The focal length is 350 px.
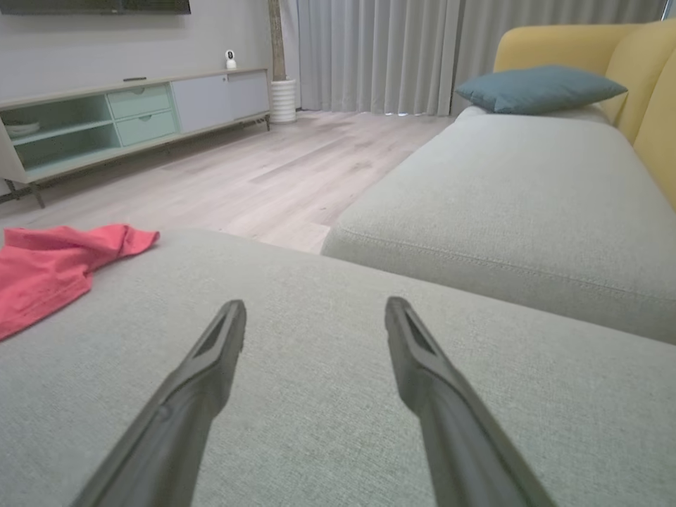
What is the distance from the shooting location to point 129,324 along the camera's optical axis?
0.326 m

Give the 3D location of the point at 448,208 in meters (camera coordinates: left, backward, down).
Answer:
(-0.183, -0.605, -0.074)

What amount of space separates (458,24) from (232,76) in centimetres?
200.5

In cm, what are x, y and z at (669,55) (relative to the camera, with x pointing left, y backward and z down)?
(-101.3, -112.3, -60.7)

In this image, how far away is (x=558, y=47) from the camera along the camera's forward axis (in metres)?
2.220

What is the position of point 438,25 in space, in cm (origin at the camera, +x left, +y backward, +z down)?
(-87.2, -323.7, -199.5)

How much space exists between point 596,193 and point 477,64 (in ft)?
10.280

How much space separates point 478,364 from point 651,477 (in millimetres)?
115

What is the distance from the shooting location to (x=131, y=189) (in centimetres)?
190.2

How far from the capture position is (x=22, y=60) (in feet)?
5.738

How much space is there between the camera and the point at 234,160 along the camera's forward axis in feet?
7.674

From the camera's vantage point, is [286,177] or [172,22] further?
[172,22]

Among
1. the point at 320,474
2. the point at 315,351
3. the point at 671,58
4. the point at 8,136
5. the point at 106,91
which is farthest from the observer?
the point at 106,91

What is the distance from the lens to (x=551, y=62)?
2.256m

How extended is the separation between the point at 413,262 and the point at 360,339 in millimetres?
276

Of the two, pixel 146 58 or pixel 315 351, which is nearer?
pixel 315 351

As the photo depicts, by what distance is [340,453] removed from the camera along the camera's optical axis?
20.8cm

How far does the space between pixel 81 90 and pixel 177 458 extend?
238.6 cm

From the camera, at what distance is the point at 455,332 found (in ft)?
1.032

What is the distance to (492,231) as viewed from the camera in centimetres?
54.4

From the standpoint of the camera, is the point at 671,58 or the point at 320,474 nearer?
the point at 320,474

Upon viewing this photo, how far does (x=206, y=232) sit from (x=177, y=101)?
215.1 centimetres

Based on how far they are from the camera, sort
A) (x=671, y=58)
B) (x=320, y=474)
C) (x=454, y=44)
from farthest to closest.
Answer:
1. (x=454, y=44)
2. (x=671, y=58)
3. (x=320, y=474)
